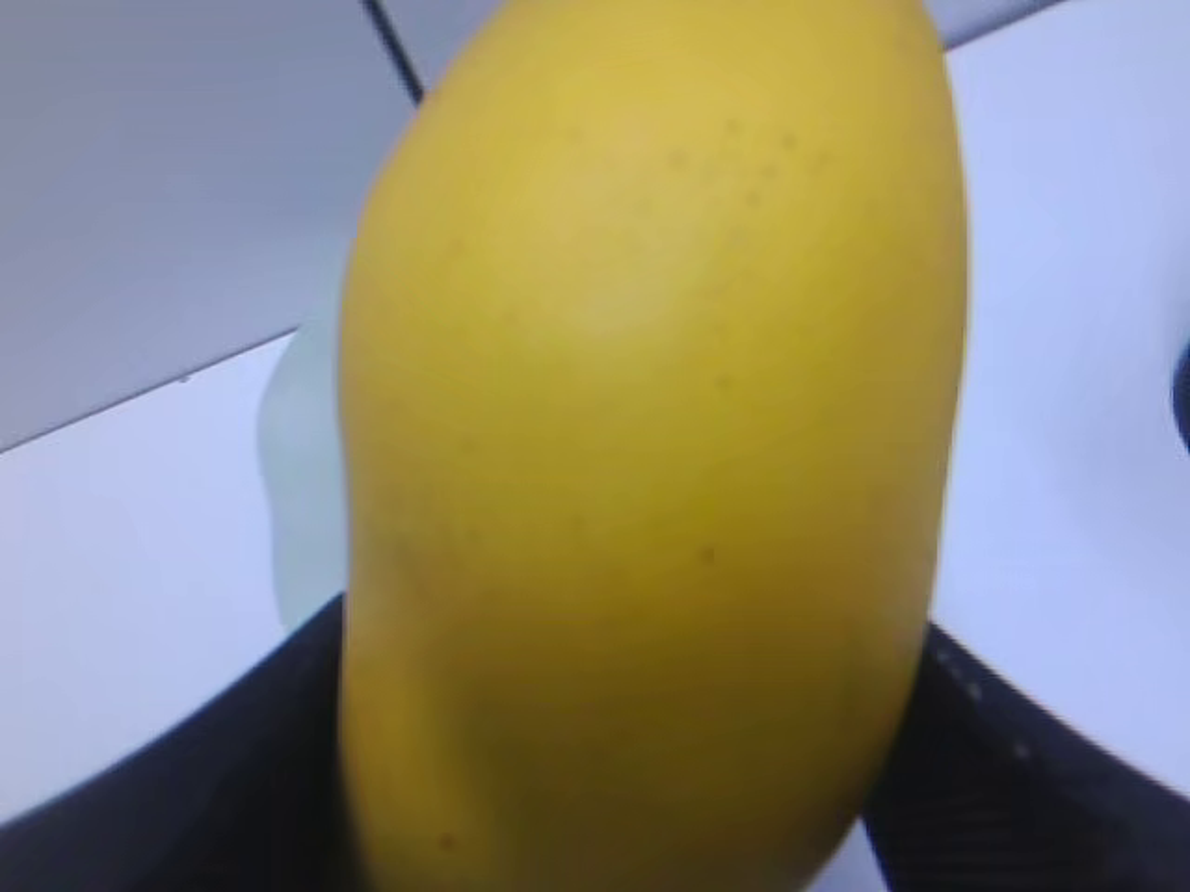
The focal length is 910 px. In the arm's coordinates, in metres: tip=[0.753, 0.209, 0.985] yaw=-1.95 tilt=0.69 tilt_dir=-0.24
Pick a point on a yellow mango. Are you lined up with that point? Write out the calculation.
Yellow mango: at (651, 426)
Going straight down, the gripper lands at: (616, 680)
Offset right in the image ≈ 0.008 m
Offset up in the image ≈ 0.014 m
Image right, in the arm's axes = (cos(yaw), sin(yaw)) = (cos(-1.95), sin(-1.95)) = (-0.370, -0.929)
Image up, in the arm's axes = (-sin(yaw), cos(yaw)) = (0.929, -0.370)
Move = offset right × image right + offset up × image up = 0.008 × (-0.370, -0.929) + 0.014 × (0.929, -0.370) = (0.010, -0.013) m
Target = tip + move = (0.753, 0.209) + (0.010, -0.013) = (0.763, 0.196) m
Distance to move = √(0.010² + (-0.013)²) = 0.016 m
Lined up (within 0.02 m)? 0.016 < 0.02, so yes
